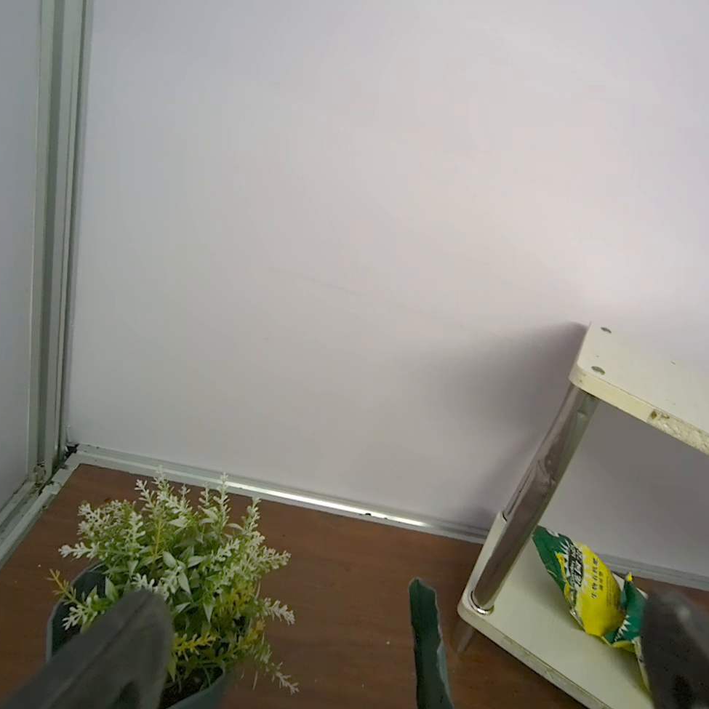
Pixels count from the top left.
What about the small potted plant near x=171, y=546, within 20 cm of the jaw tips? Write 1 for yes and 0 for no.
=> 0
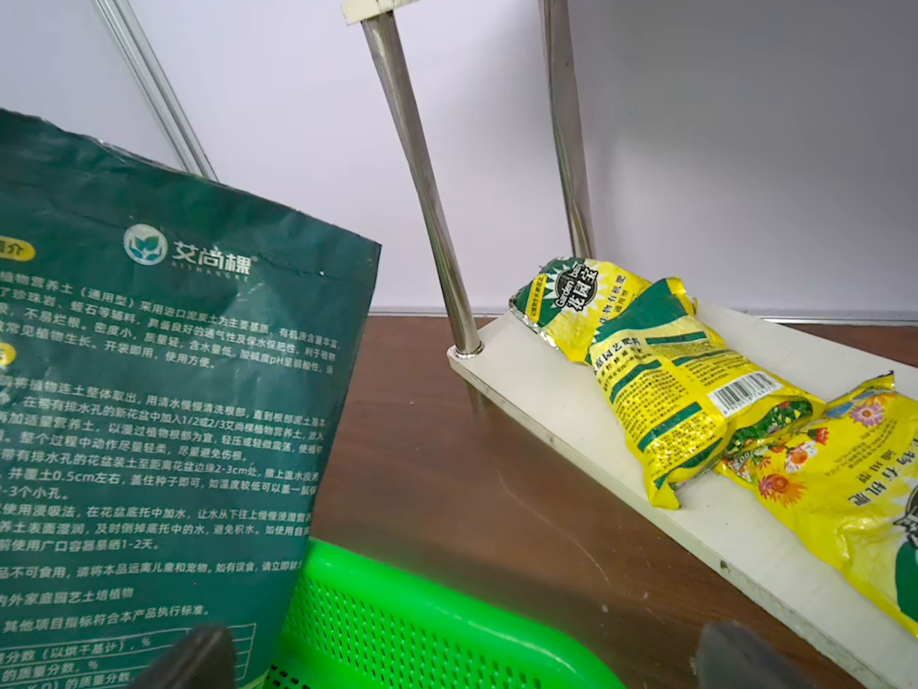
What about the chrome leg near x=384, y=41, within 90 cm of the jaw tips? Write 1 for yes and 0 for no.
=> 1
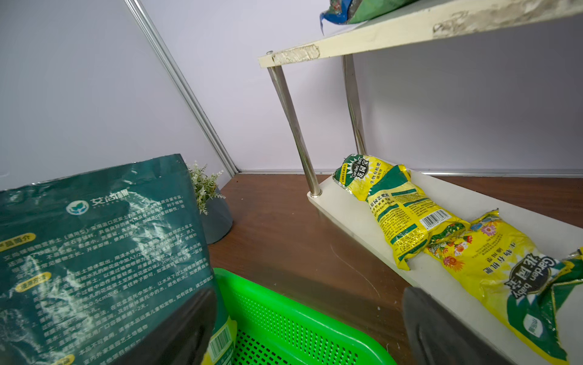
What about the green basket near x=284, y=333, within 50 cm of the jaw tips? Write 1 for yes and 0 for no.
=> 1
